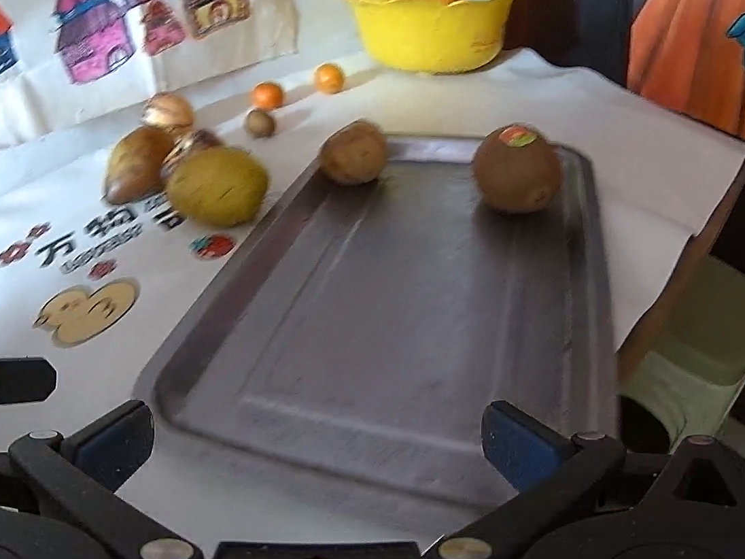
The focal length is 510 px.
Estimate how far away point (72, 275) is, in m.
0.326
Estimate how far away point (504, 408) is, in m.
0.111
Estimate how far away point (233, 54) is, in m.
0.531
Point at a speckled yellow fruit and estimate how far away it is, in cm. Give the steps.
Pixel: (218, 187)
Opposite edges: (203, 222), (232, 147)
Apparent span = sqrt((232 - 203)**2 + (222 - 147)**2) = 80 px
Physical span ~ 5.3 cm
Depth = focal length * physical span / apparent span = 510 * 5.3 / 80 = 33.8 cm
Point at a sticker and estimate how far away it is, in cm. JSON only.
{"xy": [75, 316], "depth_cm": 29.2}
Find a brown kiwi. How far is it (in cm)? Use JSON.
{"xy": [516, 165], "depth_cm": 28.0}
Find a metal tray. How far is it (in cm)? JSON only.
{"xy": [354, 341], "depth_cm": 24.8}
